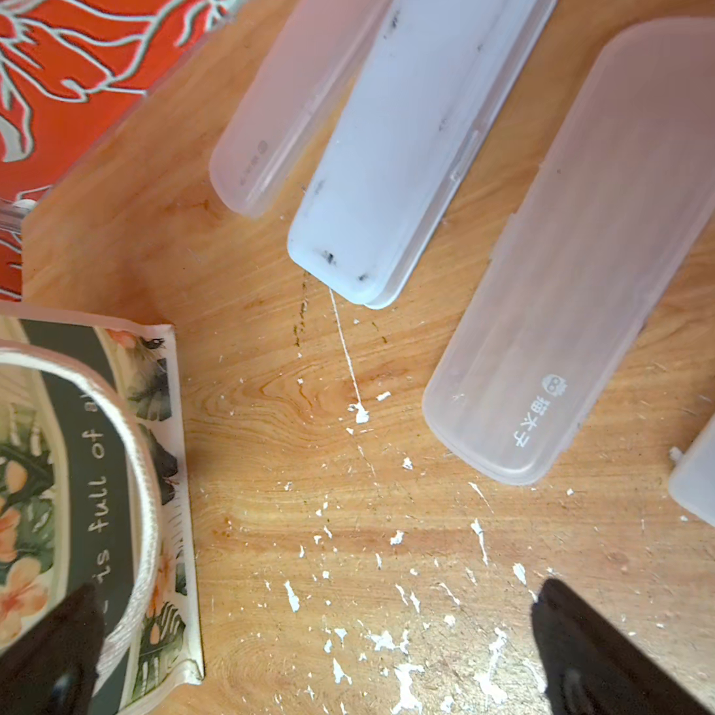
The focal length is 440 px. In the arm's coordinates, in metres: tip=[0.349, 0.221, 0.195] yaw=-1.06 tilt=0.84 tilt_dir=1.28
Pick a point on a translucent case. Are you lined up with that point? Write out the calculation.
Translucent case: pixel (668, 117)
Spot straight below the gripper: (529, 486)
Gap right in the image ≈ 0.067 m
Gap up in the image ≈ 0.161 m
Image right, in the arm's axes = (cos(yaw), sin(yaw)) = (cos(-1.06), sin(-1.06)) = (0.489, -0.872)
Image up, in the arm's axes = (-sin(yaw), cos(yaw)) = (0.872, 0.489)
Move = gap right × image right + gap up × image up = 0.067 × (0.489, -0.872) + 0.161 × (0.872, 0.489) = (0.173, 0.020) m
New position = tip + move = (0.349, 0.221) + (0.173, 0.020) = (0.522, 0.241) m
Distance to move = √(0.173² + 0.020²) = 0.174 m
Lined up (within 0.02 m)? 0.174 ≥ 0.02, so no
